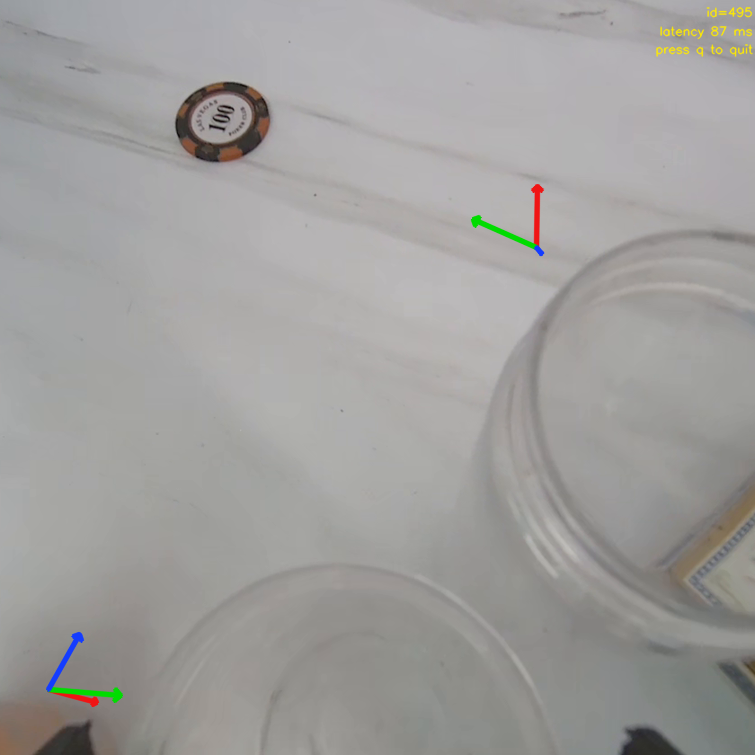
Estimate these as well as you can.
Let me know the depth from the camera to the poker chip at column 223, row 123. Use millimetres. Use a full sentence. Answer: From the lens, the poker chip at column 223, row 123 is about 254 millimeters away.
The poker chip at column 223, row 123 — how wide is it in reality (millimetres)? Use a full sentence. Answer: The physical width of the poker chip at column 223, row 123 comes out to 41 millimeters.
